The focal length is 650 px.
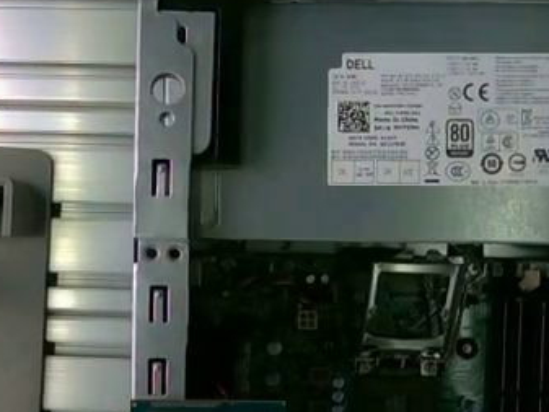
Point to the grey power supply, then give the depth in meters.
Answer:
(416, 126), 0.218 meters

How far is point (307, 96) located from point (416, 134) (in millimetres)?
37

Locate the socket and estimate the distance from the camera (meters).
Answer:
(416,308), 0.361 meters

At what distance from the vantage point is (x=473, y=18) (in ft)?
0.73

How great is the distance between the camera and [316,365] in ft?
1.16

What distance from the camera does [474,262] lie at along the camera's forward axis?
1.201ft

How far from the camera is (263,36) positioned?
8.36 inches

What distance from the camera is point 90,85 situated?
36.1 centimetres

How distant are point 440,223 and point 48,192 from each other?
0.740ft

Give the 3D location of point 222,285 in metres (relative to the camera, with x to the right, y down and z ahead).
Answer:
(-0.029, 0.043, 0.349)

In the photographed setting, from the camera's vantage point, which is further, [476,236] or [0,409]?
[0,409]

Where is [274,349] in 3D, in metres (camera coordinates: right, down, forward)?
(0.000, 0.077, 0.344)

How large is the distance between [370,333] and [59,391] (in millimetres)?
178

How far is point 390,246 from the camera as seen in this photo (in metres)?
0.35

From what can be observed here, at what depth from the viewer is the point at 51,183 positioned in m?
0.35

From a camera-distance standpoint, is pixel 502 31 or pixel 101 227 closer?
pixel 502 31

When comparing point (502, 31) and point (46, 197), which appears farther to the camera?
point (46, 197)

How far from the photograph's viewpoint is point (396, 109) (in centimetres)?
21.8

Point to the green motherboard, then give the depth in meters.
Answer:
(316, 352), 0.353 meters

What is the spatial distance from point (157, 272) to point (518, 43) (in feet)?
0.45
